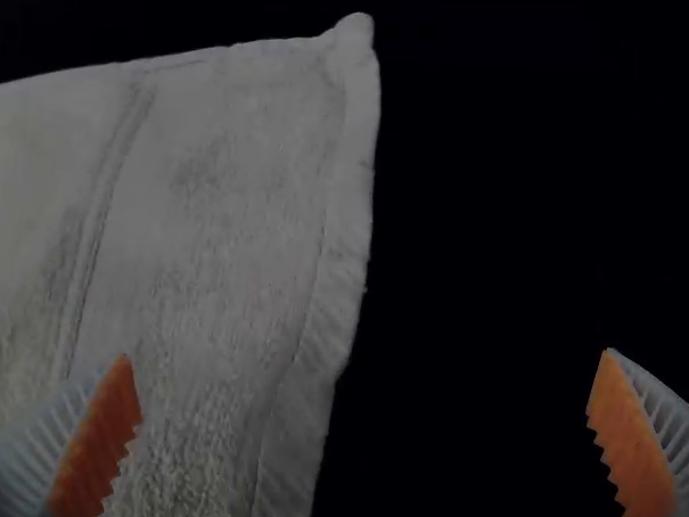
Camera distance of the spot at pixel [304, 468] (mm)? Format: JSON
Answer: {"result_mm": 139}
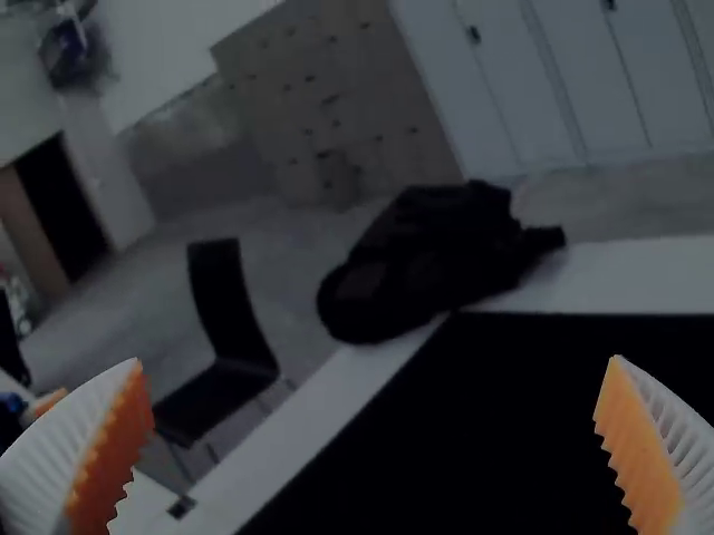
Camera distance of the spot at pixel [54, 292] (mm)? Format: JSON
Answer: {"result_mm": 7234}
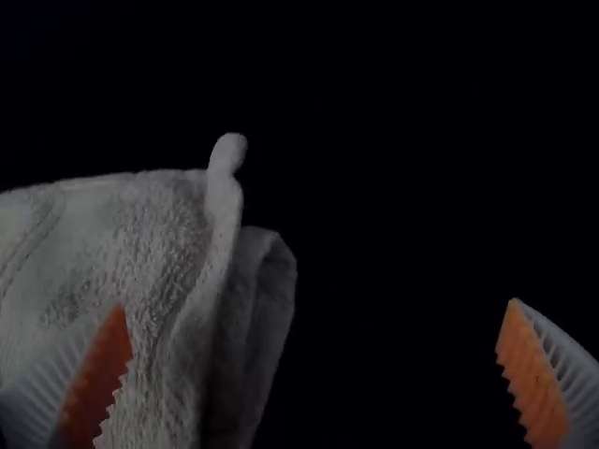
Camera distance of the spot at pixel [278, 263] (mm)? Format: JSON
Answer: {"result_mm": 167}
